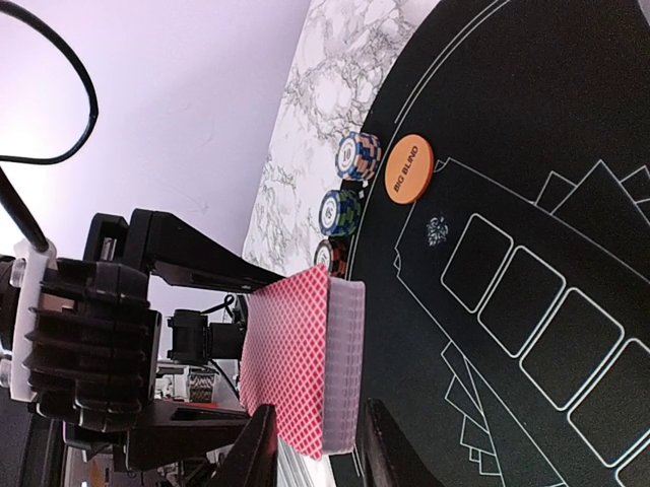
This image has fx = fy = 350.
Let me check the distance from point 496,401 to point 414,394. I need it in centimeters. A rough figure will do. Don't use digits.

six centimetres

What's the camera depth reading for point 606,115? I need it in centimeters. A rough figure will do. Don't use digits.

eleven centimetres

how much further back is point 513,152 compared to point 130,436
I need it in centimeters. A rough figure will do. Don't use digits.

five centimetres

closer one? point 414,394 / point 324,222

point 414,394

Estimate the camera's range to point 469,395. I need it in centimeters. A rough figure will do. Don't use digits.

sixteen centimetres

